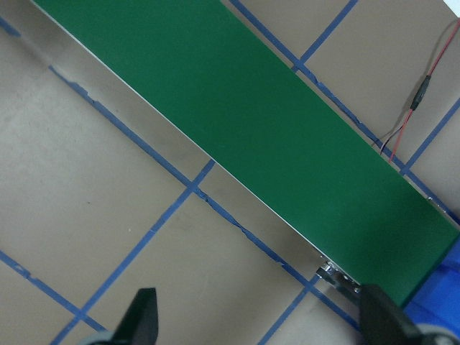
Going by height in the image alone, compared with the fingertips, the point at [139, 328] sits lower.
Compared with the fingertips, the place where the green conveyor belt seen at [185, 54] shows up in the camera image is higher.
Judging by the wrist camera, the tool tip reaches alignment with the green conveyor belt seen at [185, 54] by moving up.
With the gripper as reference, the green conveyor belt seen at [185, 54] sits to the left.
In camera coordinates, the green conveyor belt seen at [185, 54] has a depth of 0.401 m.
